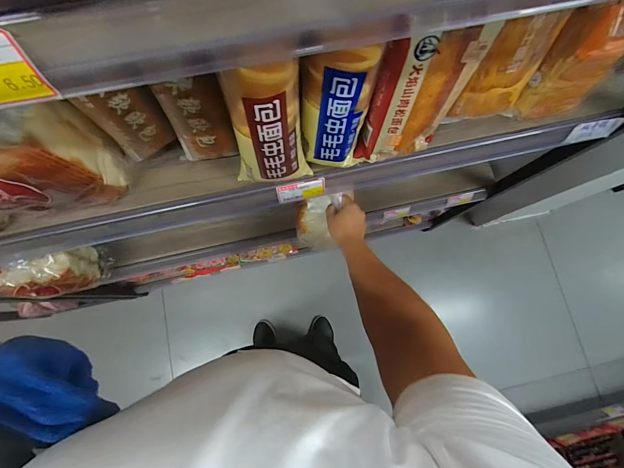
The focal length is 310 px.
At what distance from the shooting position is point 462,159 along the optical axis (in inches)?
19.96

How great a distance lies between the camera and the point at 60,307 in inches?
41.09

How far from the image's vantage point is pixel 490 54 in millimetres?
375

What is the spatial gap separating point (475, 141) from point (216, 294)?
1.077 metres

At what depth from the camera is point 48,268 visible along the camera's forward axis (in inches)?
23.46

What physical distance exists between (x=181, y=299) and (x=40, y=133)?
3.322 feet

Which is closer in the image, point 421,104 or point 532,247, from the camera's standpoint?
point 421,104

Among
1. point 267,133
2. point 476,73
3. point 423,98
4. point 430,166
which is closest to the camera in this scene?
point 267,133

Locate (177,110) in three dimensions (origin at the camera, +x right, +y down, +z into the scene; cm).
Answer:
(-14.8, -13.5, 34.0)

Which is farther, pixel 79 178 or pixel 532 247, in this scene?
pixel 532 247

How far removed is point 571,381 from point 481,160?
1.182 meters

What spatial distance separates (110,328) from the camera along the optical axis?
1.218 m

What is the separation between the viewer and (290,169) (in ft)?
1.283

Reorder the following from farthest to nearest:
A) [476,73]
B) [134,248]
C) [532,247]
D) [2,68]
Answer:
[532,247] > [134,248] > [476,73] > [2,68]

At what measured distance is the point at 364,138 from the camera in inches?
16.60

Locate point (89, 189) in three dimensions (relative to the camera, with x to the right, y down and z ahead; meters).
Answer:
(-0.271, -0.054, 0.375)

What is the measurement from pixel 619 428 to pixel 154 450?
5.091 feet

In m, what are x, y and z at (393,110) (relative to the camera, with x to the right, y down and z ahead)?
(0.094, -0.142, 0.354)

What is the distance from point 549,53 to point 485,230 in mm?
1154

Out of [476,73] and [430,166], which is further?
[430,166]

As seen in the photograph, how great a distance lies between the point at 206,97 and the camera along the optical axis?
0.343 m

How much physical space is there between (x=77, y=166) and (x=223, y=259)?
789 millimetres

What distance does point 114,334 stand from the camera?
1219mm
